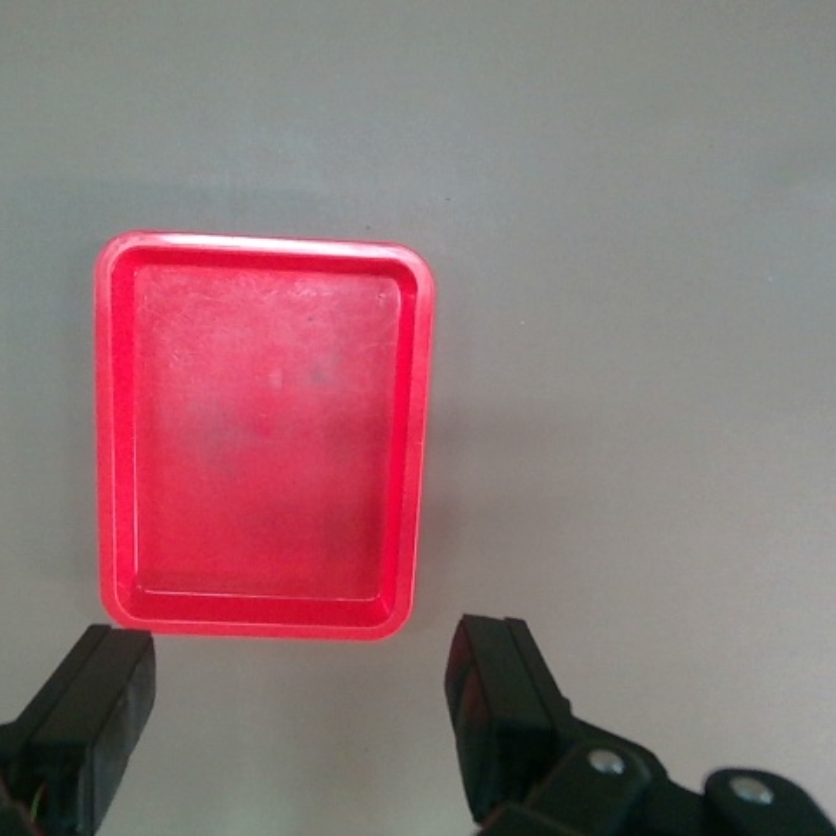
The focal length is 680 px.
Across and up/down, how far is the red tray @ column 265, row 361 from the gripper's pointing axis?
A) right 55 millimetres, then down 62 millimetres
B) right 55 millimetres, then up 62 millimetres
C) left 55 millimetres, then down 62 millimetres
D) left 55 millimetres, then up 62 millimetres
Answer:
D
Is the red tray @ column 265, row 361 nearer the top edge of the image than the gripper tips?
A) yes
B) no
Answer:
A
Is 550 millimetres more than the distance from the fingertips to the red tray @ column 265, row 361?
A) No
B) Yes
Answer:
B
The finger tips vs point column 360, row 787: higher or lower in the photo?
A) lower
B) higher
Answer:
B
